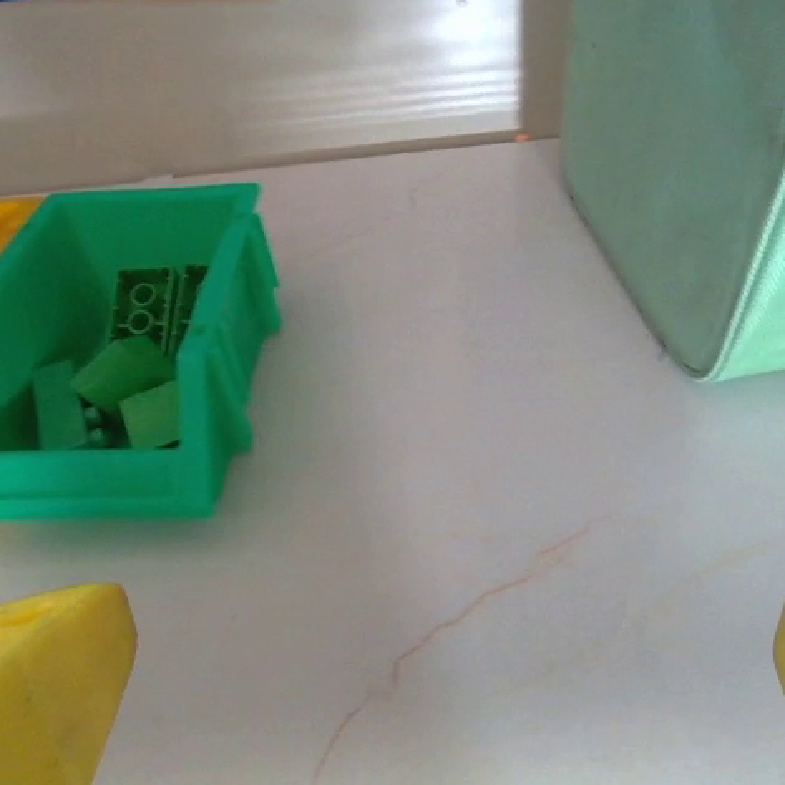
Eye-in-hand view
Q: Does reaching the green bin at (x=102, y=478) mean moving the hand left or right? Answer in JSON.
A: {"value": "left"}
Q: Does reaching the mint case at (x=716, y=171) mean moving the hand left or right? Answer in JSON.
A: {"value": "right"}
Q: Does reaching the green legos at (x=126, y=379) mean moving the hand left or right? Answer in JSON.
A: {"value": "left"}
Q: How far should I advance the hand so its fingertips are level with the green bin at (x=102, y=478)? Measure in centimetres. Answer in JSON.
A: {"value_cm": 14.9}
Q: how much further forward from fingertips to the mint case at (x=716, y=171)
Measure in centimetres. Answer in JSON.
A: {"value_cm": 23.1}
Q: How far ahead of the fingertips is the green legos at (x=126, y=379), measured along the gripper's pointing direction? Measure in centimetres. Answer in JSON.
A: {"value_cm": 20.4}
